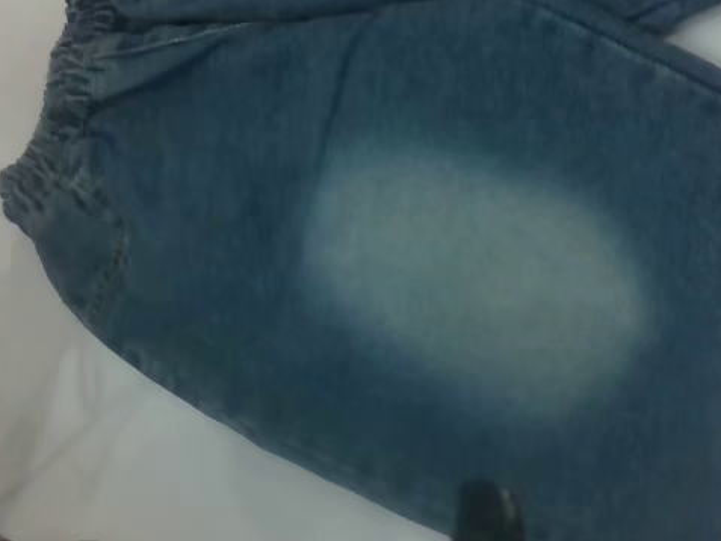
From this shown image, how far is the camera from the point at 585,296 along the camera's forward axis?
386 millimetres

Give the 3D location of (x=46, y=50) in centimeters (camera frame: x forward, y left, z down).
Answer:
(60.1, 20.0, -14.0)

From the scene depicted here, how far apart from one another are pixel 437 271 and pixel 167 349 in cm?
15.0

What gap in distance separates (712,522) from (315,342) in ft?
0.615

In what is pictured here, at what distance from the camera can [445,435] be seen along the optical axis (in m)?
0.390

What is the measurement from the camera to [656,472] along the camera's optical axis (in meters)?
0.353

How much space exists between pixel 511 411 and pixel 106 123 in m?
0.302

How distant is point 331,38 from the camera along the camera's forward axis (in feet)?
1.587

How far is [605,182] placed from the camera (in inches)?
15.34

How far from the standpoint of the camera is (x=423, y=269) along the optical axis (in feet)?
1.402

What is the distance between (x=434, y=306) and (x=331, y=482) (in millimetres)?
92

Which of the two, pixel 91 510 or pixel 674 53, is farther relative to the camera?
pixel 91 510

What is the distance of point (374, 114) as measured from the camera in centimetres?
46.0

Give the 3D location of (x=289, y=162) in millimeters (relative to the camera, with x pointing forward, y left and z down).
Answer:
(479, 37, -56)

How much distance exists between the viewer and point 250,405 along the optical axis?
434 millimetres

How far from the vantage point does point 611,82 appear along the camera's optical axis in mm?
396

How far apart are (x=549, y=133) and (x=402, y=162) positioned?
74 millimetres

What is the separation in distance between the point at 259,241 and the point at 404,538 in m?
0.168

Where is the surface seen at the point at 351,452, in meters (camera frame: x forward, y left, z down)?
(0.403, 0.004, 0.080)

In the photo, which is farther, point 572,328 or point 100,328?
point 100,328
